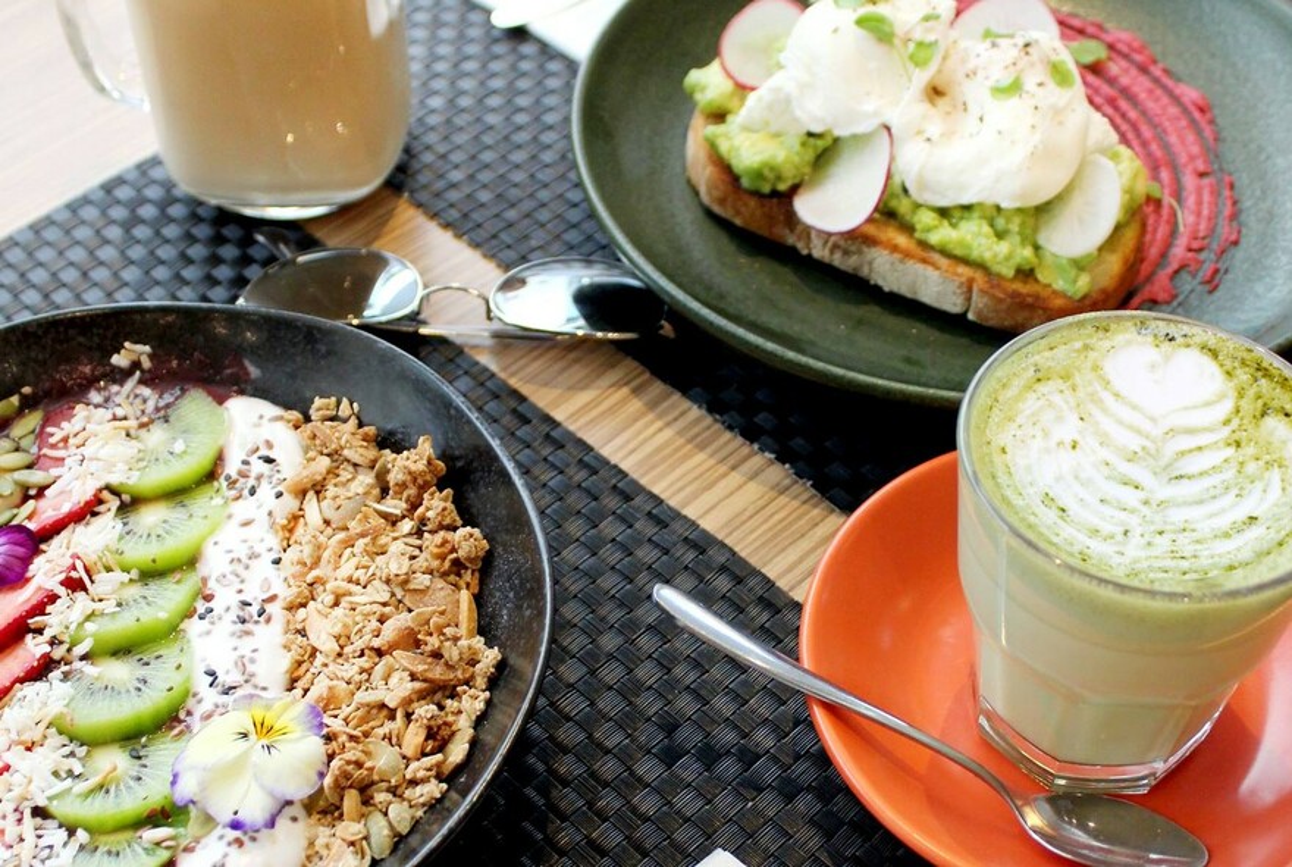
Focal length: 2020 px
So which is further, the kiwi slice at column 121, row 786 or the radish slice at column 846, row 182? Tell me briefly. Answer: Probably the radish slice.
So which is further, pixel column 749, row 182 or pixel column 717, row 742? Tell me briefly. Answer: Probably pixel column 749, row 182.
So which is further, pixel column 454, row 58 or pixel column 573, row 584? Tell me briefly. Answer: Probably pixel column 454, row 58.
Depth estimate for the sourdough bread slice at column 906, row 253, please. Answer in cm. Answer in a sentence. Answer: That's 60.7 centimeters.
